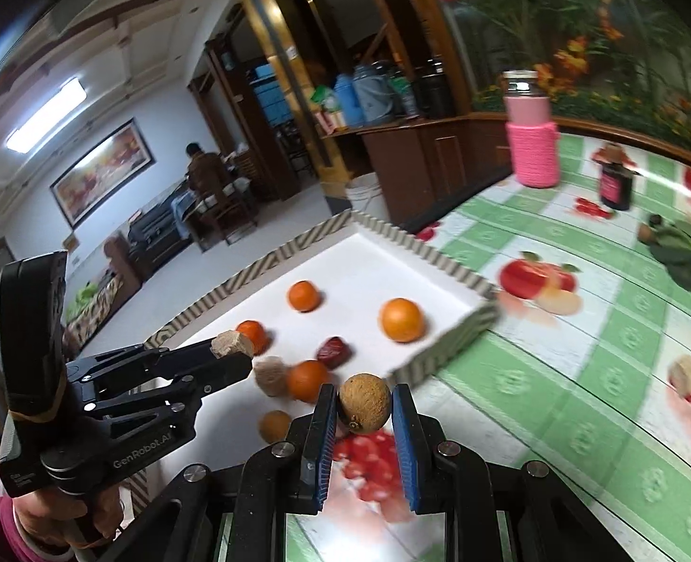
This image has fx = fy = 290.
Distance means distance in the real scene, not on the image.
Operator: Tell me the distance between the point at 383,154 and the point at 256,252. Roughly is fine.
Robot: The point at 383,154 and the point at 256,252 sit about 1.53 m from each other.
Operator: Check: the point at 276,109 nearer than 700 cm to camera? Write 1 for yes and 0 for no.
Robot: 1
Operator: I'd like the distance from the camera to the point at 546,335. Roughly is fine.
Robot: The point at 546,335 lies at roughly 0.19 m from the camera.
